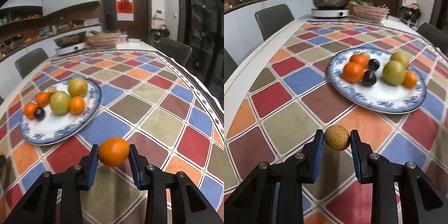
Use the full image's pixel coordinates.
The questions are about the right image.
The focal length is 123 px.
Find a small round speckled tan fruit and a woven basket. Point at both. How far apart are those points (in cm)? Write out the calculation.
Small round speckled tan fruit: pixel (337, 137), depth ≈ 11.3 cm
Woven basket: pixel (370, 12), depth ≈ 55.0 cm
Offset across the image ≈ 58.2 cm
Depth offset = 55.0 − 11.3 = 43.7 cm
Distance = √(offset across the image² + depth offset²) = √(58.2² + 43.7²) = 72.8 cm
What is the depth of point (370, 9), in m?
0.53
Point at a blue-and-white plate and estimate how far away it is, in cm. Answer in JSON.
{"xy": [394, 104], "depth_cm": 18.6}
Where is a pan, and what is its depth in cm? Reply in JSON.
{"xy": [330, 2], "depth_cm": 53.9}
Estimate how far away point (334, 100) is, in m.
0.20
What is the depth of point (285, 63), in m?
0.28
